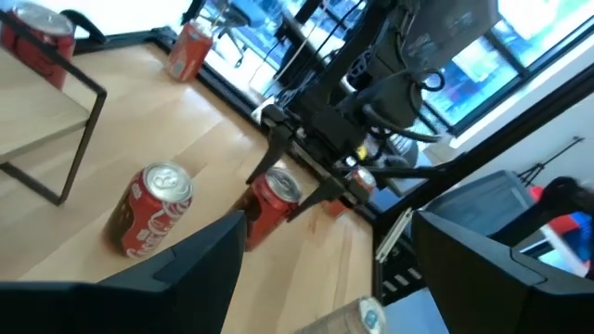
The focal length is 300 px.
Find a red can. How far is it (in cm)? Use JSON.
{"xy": [48, 24], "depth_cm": 34.8}
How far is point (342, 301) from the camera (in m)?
0.555
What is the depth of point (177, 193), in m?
0.316
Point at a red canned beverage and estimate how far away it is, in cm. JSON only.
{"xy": [269, 200], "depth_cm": 34.9}
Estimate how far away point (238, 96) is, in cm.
76.6
